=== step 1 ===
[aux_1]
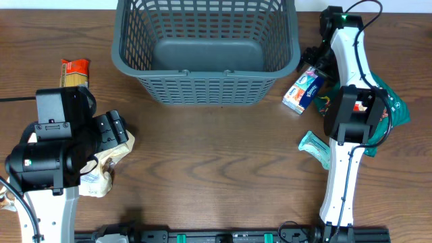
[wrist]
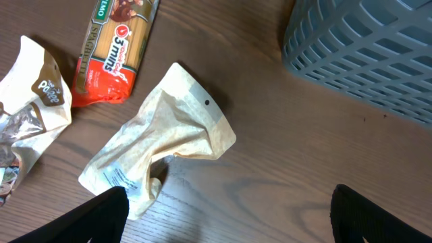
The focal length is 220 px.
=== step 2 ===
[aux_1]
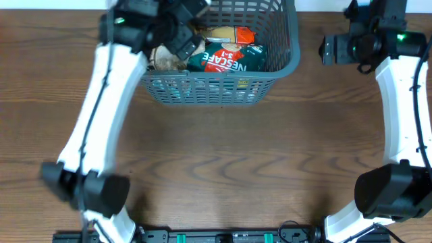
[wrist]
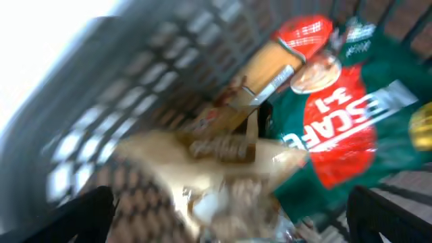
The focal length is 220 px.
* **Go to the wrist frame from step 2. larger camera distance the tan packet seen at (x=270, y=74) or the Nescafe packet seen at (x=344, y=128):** the tan packet
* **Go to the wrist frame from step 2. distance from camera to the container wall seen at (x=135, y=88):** 24.7 cm
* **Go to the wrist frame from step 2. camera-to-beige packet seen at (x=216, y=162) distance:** 21.9 cm
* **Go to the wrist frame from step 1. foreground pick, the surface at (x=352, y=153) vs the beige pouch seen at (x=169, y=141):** the beige pouch seen at (x=169, y=141)
